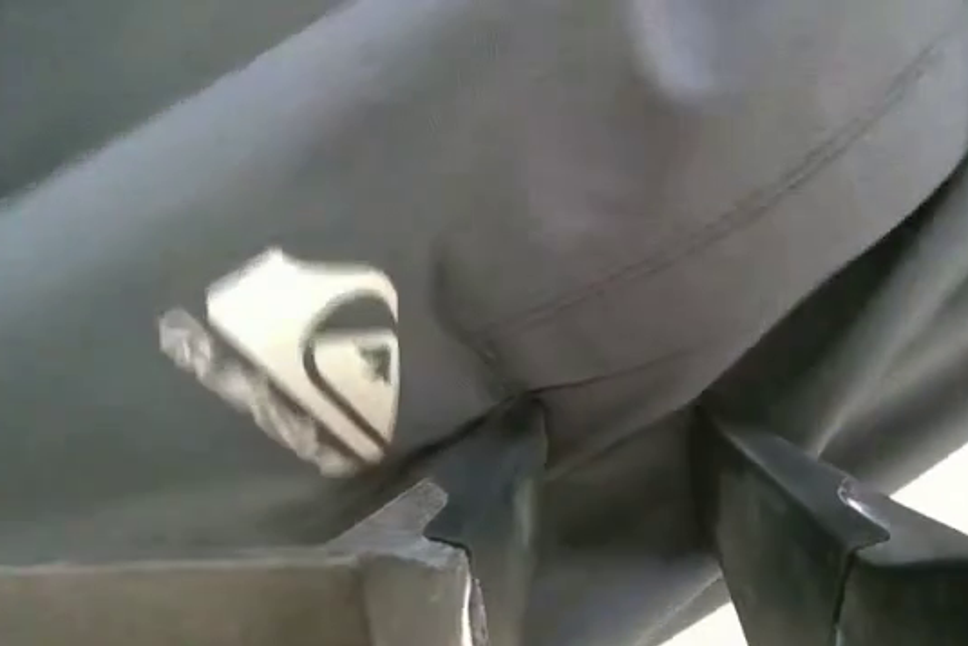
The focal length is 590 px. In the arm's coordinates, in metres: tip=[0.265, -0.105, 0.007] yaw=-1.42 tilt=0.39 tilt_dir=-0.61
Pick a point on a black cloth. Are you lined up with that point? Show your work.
Black cloth: pixel (601, 408)
Where the gripper would land: (616, 432)
Gap right in the image ≈ -0.007 m
Gap up in the image ≈ 0.007 m
Image right, in the arm's axes = (cos(yaw), sin(yaw)) = (cos(-1.42), sin(-1.42)) = (0.150, -0.989)
Image up, in the arm's axes = (-sin(yaw), cos(yaw)) = (0.989, 0.150)
Move = gap right × image right + gap up × image up = -0.007 × (0.150, -0.989) + 0.007 × (0.989, 0.150) = (0.006, 0.008) m
Goal = tip + move = (0.265, -0.105) + (0.006, 0.008) = (0.271, -0.097) m
Length of the move = √(0.006² + 0.008²) = 0.010 m
Lined up (within 0.02 m)? 0.010 < 0.02, so yes
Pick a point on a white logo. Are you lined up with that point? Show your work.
White logo: pixel (304, 362)
Where the gripper would land: (616, 432)
Gap right in the image ≈ -0.054 m
Gap up in the image ≈ 0.015 m
Image right, in the arm's axes = (cos(yaw), sin(yaw)) = (cos(-1.42), sin(-1.42)) = (0.150, -0.989)
Image up, in the arm's axes = (-sin(yaw), cos(yaw)) = (0.989, 0.150)
Move = gap right × image right + gap up × image up = -0.054 × (0.150, -0.989) + 0.015 × (0.989, 0.150) = (0.007, 0.056) m
Goal = tip + move = (0.265, -0.105) + (0.007, 0.056) = (0.272, -0.049) m
Length of the move = √(0.007² + 0.056²) = 0.056 m
Lined up (within 0.02 m)? 0.056 ≥ 0.02, so no
